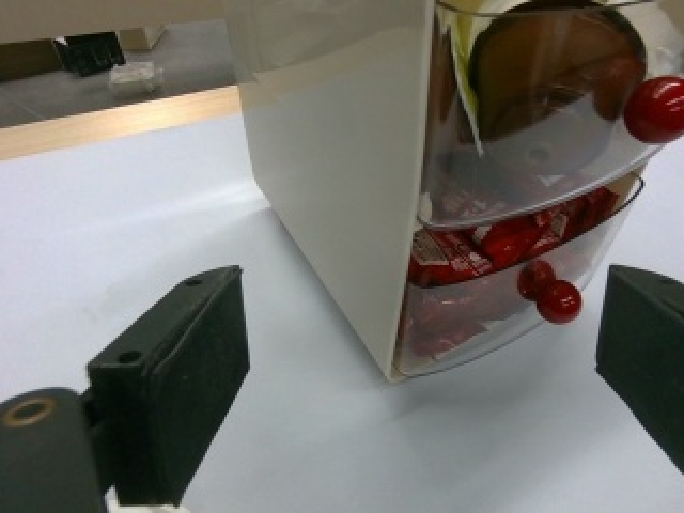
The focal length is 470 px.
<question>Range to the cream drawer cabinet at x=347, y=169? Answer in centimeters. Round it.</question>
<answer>16 cm</answer>
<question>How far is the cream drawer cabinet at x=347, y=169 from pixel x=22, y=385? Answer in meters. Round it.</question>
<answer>0.18 m</answer>
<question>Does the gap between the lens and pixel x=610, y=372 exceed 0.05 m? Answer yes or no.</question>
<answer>yes</answer>
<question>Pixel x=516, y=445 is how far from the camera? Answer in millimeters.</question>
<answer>191 mm</answer>
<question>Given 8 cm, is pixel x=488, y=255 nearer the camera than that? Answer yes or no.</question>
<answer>no</answer>
